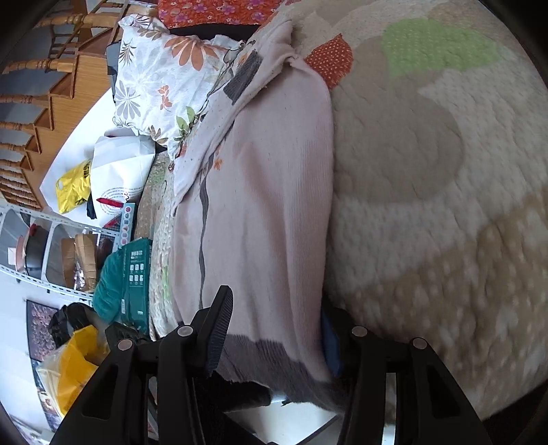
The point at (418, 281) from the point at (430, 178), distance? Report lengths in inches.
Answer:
About 1.8 in.
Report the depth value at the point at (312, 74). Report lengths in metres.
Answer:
0.133 m.
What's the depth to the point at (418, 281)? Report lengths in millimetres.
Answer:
71 mm.
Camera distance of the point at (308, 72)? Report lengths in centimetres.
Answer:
Roughly 13.6 cm.
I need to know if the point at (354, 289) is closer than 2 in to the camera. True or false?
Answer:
false
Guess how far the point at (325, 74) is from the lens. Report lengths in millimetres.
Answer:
The camera is 134 mm from the point at (325, 74).
